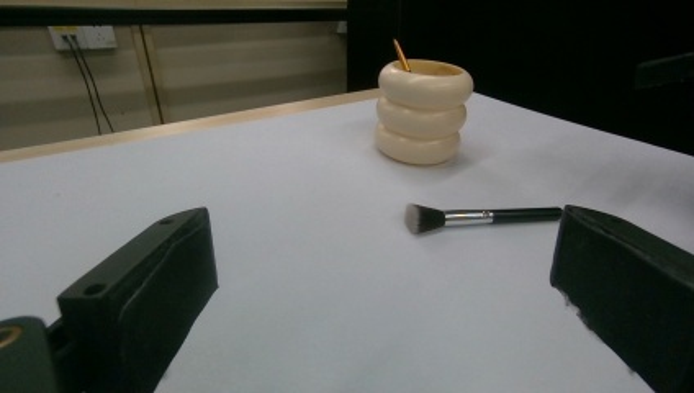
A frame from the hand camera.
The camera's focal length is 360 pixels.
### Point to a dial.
dial not found

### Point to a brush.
(482, 216)

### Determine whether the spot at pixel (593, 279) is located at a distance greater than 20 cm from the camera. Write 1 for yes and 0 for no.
0

